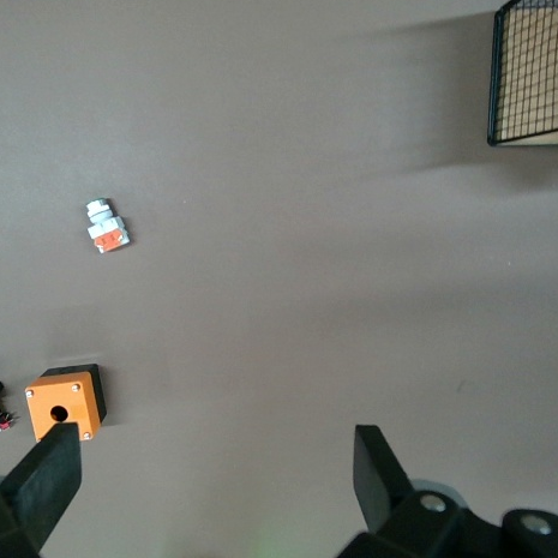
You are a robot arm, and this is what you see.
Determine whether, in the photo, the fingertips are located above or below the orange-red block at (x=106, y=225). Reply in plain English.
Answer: In the photo, the fingertips are below the orange-red block at (x=106, y=225).
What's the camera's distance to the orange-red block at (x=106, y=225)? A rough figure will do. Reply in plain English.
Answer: Depth: 56 cm.
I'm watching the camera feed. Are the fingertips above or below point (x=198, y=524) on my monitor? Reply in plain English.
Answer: The fingertips appear above point (x=198, y=524) in the shot.
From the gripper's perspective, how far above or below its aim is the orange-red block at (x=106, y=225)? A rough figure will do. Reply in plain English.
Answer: Roughly 9 cm up.
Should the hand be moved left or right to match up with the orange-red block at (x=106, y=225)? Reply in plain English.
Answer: For the orange-red block at (x=106, y=225), it's left.
